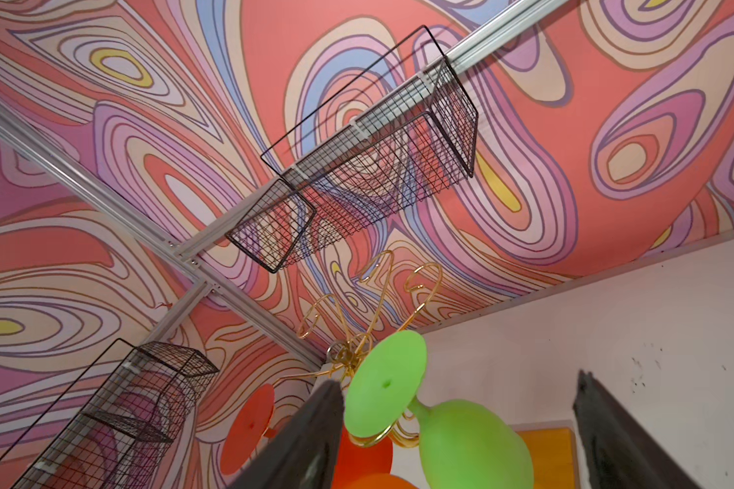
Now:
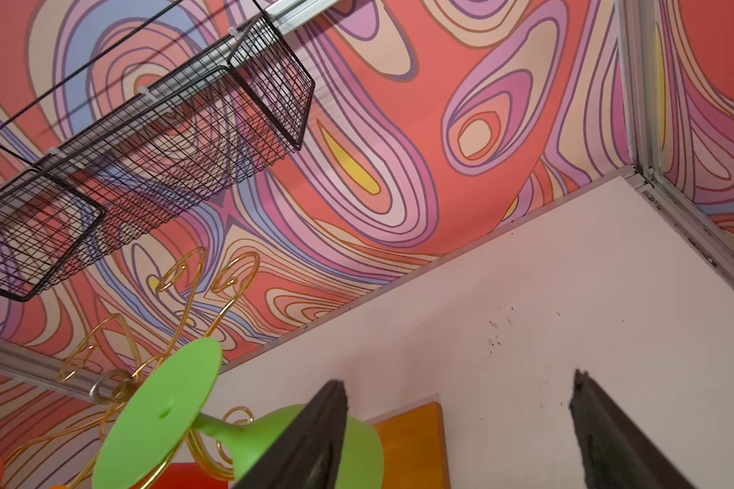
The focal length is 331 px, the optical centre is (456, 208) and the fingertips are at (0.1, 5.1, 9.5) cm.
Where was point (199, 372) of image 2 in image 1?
[411, 358]
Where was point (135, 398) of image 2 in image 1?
[362, 367]
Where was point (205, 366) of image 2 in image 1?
[415, 353]
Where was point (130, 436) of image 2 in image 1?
[364, 396]
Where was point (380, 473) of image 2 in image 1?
[529, 482]
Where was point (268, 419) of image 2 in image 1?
[446, 408]
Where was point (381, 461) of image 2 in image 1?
[530, 471]
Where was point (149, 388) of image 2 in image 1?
[371, 361]
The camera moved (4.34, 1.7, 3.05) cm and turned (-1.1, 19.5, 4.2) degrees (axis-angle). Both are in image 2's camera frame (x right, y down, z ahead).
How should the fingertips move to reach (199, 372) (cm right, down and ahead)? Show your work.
Same point in image 1: (411, 358)
Lens distortion: small
Corrected for the turn = (411, 358) rotated by (1.1, -19.5, -4.2) degrees = (300, 373)
Disparity in x = 300 - 199 = 101 px
Pixels from centre = 300 - 456 = -156 px
Depth = (focal length * move right - pixels from centre * move ahead) / disparity = (331 * 4.34 - (-156) * 3.05) / 101 = (1436.54 - (-475.8)) / 101 = 1912.34 / 101 = 18.9 cm
Right of the camera ~ -14.6 cm
Down from the camera ~ 8.8 cm
From the fingertips = (right, down, depth) - fingertips = (-14.6, 8.8, 18.9) - (0.1, 5.1, 9.5) = (-14.7, 3.7, 9.4) cm
Between the fingers? no
